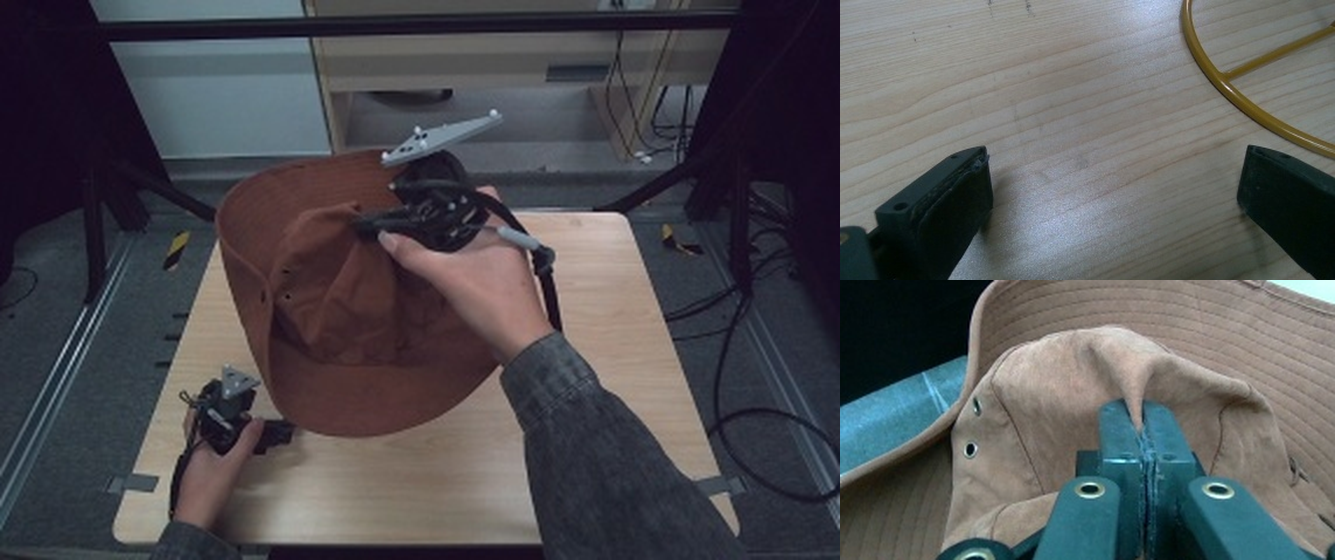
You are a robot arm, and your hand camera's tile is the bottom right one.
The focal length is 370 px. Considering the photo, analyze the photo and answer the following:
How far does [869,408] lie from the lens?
1.556m

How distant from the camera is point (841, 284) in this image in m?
1.123

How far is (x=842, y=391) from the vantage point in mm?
1387

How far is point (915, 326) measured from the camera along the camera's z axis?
133.8cm

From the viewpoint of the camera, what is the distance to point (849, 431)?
148.7 centimetres

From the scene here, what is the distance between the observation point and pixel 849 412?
1.556m

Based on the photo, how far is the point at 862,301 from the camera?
1.189 m

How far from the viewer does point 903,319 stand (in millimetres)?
1301
